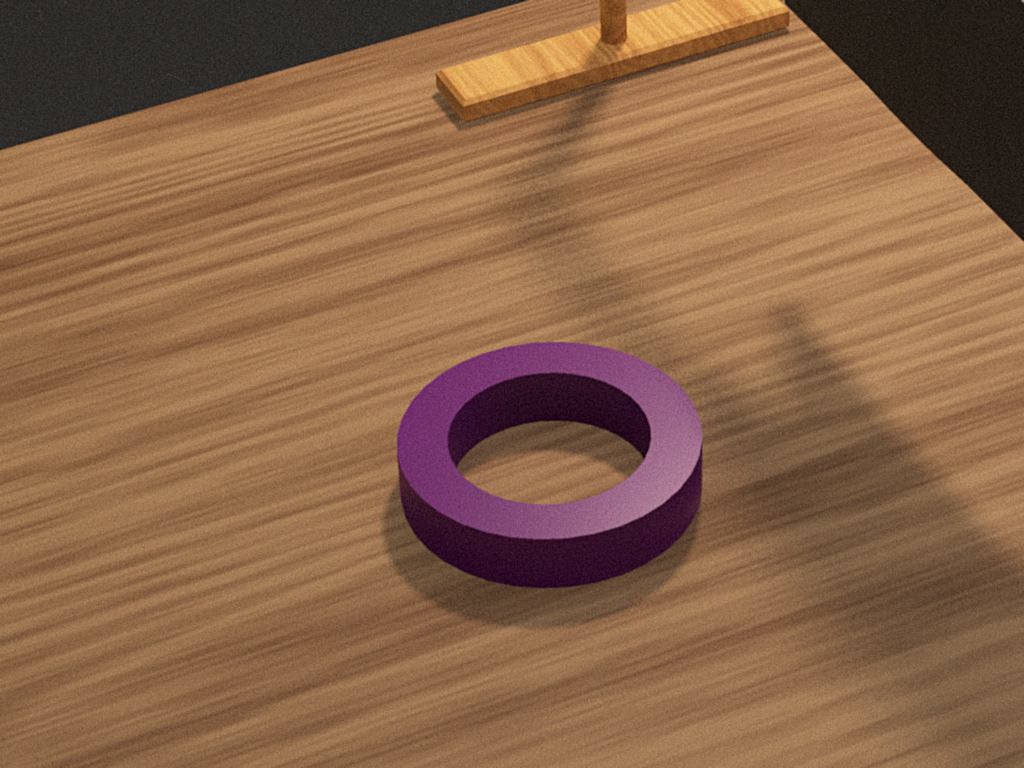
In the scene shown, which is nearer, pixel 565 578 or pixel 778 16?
pixel 565 578

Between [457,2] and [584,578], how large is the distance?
6.544 feet

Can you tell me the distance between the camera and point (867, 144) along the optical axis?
54.05 inches

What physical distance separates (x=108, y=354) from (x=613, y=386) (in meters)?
0.21

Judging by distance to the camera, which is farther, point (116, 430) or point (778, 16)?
point (778, 16)

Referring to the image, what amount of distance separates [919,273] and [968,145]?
0.19m

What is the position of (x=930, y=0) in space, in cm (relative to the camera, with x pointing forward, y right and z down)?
(111.2, 14.5, -13.3)

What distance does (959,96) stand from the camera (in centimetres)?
111.1

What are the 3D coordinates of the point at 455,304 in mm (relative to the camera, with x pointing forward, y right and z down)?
(1298, -23, -32)

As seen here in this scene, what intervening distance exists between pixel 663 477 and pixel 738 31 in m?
0.33

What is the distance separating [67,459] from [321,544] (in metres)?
0.11

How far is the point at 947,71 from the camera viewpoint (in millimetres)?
1114

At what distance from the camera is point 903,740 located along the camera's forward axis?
1.10 metres

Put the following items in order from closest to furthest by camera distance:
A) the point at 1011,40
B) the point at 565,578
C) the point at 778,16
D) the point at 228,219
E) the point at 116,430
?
the point at 1011,40 < the point at 565,578 < the point at 116,430 < the point at 228,219 < the point at 778,16

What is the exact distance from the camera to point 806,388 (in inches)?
49.12

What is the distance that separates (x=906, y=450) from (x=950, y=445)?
0.02m

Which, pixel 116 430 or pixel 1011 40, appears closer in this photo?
pixel 1011 40

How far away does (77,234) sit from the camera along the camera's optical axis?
1.35 meters

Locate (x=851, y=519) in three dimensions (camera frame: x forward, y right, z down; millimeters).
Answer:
(1187, 125, 50)

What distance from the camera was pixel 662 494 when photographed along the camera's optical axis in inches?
45.92

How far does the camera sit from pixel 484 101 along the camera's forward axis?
139.4cm

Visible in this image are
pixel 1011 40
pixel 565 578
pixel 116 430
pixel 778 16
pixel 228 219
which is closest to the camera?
pixel 1011 40

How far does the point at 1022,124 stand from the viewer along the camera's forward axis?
42.36 inches
